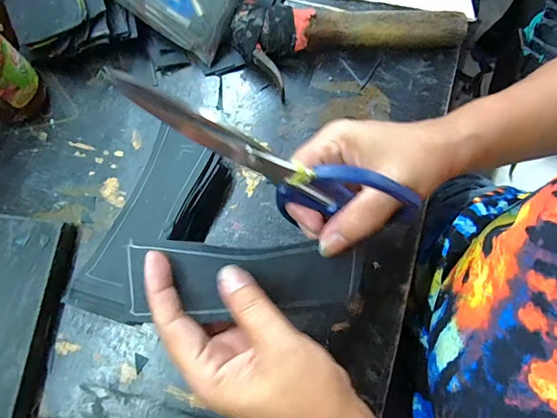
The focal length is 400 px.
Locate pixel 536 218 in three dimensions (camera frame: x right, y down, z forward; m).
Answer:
(0.153, 0.006, 0.234)

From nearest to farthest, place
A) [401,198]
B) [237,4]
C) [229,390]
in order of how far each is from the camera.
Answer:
[229,390]
[401,198]
[237,4]

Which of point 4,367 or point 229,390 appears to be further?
point 4,367

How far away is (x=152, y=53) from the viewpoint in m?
0.403

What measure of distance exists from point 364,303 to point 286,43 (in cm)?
24.5

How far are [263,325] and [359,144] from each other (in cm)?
12.6

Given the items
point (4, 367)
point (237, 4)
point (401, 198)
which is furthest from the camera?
point (237, 4)

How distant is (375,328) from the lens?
32.3cm

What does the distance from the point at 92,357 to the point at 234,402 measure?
17.6cm

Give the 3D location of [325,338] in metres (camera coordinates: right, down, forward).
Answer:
(0.038, 0.105, 0.325)

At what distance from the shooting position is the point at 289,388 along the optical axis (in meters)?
0.208

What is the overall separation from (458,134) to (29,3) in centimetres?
39.8

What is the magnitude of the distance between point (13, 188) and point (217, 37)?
0.786 feet

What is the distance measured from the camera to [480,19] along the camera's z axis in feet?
3.973

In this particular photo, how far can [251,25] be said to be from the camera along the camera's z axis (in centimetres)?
36.6

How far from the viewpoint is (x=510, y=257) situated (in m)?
0.255

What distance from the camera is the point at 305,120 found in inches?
14.99

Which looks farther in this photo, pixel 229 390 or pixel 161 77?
pixel 161 77

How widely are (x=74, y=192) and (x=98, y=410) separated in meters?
0.188

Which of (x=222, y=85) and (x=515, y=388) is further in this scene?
(x=222, y=85)

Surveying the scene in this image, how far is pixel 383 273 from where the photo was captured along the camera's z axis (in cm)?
33.5

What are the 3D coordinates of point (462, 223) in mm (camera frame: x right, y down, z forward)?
(183, 15, 395)

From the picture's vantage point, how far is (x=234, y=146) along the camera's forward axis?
213 millimetres
